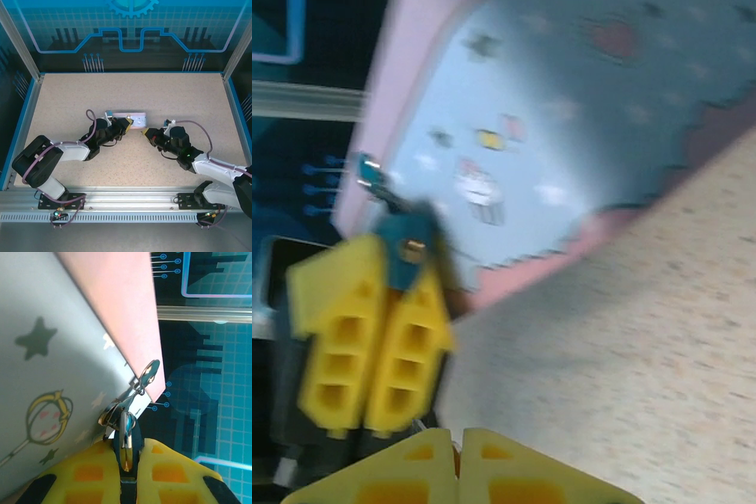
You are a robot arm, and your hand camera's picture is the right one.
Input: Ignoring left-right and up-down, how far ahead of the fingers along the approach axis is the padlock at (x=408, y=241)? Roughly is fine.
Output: 0.07 metres
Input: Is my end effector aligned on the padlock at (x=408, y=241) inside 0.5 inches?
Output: no
